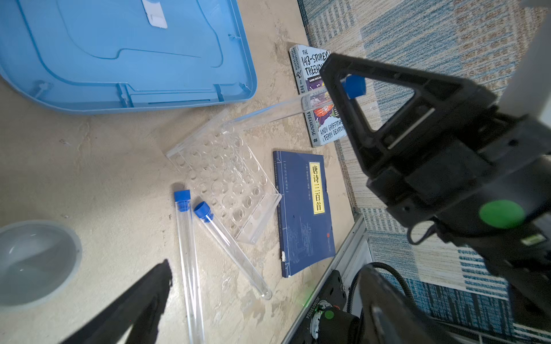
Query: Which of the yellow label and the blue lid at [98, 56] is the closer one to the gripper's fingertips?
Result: The blue lid.
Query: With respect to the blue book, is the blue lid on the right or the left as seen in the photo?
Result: Left.
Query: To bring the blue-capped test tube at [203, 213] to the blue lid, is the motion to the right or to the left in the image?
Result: Left.
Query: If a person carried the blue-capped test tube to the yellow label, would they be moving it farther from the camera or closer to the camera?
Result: Farther.
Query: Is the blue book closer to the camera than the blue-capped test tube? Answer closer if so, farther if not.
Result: Farther.
